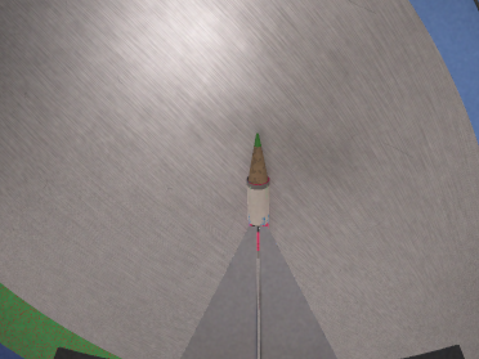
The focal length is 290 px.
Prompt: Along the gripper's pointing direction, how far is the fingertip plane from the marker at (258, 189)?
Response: approximately 0.068 m

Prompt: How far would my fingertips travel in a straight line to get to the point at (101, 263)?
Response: approximately 0.210 m

